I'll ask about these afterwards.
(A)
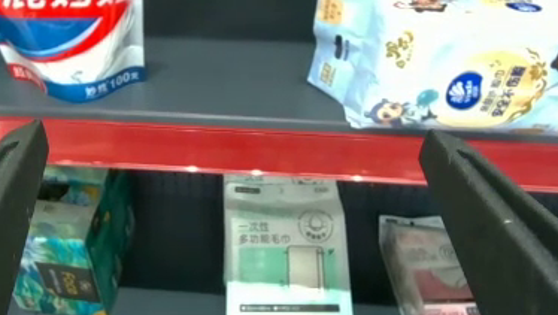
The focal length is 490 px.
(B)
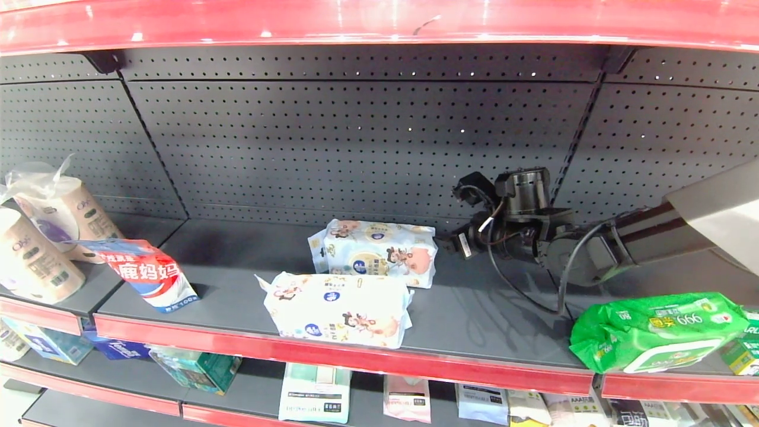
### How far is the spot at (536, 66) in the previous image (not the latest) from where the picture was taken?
14.6 in

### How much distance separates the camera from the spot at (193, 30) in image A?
19.5 in

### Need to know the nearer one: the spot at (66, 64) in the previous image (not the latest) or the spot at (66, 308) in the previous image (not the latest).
the spot at (66, 64) in the previous image (not the latest)

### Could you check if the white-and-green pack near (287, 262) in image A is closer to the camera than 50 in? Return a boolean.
true

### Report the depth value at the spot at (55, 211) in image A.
20.9 in

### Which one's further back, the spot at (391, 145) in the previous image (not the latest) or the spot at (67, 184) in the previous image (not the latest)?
the spot at (67, 184) in the previous image (not the latest)

